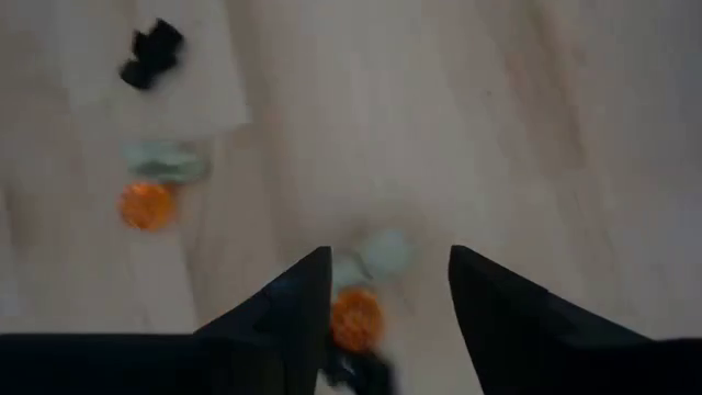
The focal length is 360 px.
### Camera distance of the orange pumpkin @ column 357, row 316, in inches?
5.9 in

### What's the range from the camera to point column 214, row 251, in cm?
16.7 cm

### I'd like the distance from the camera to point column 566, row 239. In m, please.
0.146 m

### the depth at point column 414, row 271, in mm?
154 mm

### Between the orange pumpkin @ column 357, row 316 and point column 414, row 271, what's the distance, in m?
0.031 m

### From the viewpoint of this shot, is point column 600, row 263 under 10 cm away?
No

